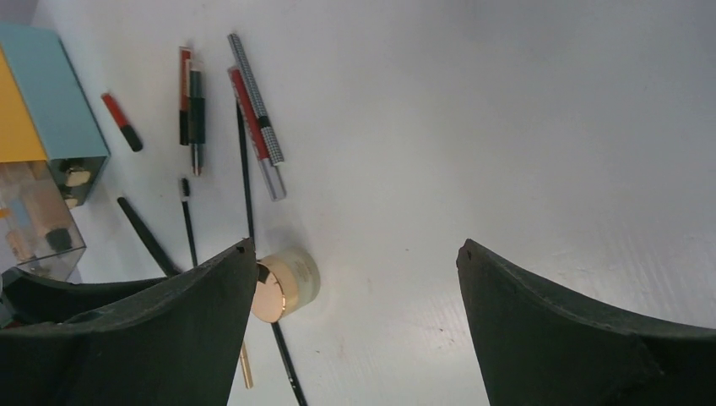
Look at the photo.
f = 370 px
1. If a banner gradually covered the image from the bottom up, which of the jar or the silver tube would be hidden first?
the jar
2. If this image loads line by line from the bottom up, which of the silver tube or the jar appears on screen first?
the jar
